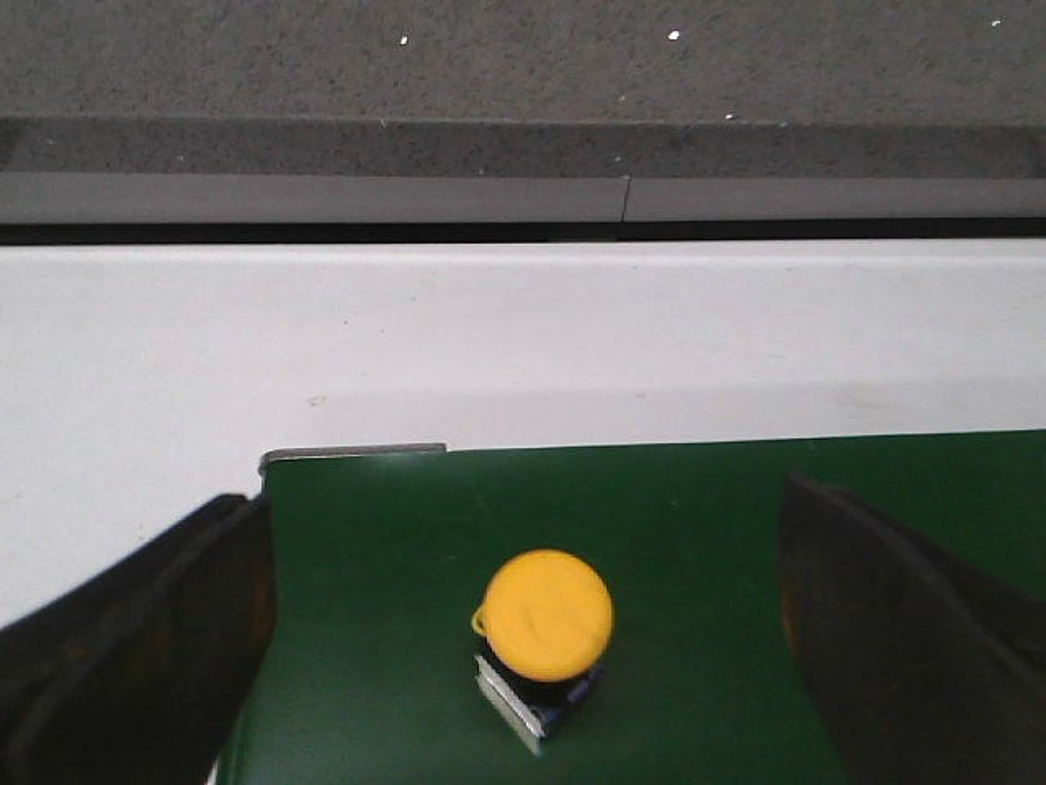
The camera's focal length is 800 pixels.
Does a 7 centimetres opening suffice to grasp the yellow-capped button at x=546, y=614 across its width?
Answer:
yes
